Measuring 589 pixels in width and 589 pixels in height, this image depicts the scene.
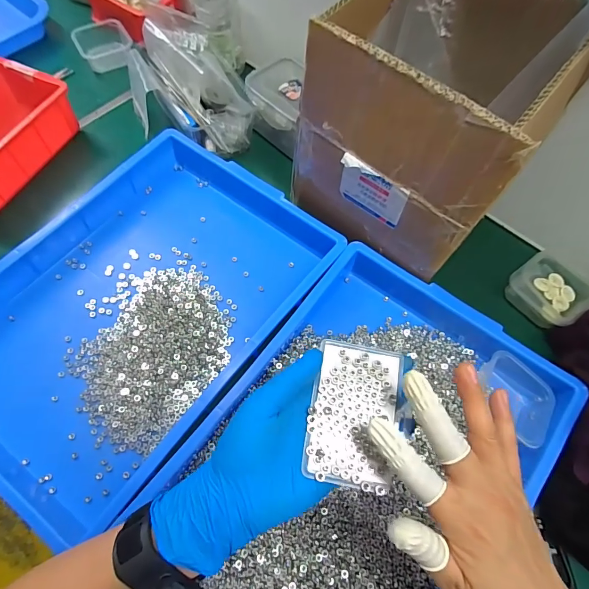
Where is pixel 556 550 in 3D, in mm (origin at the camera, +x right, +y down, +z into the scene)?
(254, 252, 343)

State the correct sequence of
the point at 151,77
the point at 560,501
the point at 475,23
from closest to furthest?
the point at 560,501, the point at 475,23, the point at 151,77

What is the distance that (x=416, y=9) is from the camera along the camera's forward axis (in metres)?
0.42

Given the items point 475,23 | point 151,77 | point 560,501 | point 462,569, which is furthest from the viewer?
point 151,77

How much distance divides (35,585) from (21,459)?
14.8 cm

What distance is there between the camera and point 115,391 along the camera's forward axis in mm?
368

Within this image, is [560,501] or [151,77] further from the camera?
[151,77]

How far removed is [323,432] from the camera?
0.23 m

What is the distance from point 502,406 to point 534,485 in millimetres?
152

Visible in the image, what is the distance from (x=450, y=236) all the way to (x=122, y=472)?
39.6 cm

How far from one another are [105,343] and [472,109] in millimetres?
402

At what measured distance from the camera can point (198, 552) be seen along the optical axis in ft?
0.67

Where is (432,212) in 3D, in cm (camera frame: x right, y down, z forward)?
(12.6, -7.2, 36.5)

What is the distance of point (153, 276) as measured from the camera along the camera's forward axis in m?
0.44

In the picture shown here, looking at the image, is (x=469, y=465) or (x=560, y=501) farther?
(x=560, y=501)

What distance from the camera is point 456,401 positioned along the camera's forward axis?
39.0cm

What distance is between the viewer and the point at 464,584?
0.622 feet

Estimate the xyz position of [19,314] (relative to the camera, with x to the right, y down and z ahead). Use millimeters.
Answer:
(-324, 25, 405)

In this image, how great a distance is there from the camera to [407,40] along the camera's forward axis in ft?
1.41

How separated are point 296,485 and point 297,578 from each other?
0.519ft

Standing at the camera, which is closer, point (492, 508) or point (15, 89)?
point (492, 508)

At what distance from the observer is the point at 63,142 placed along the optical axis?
532 millimetres

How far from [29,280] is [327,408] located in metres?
0.39
